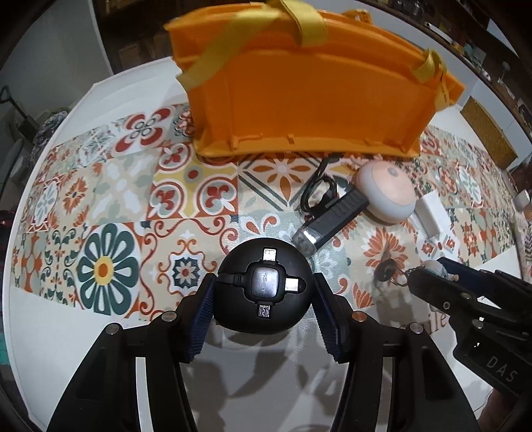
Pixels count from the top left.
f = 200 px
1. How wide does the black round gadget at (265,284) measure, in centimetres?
Approx. 5.2 centimetres.
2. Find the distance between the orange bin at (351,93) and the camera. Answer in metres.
Approx. 0.143 metres.
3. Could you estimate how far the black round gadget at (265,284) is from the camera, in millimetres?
Approx. 102 millimetres.
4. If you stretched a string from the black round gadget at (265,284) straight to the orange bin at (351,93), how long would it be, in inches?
Approx. 6.8 inches.
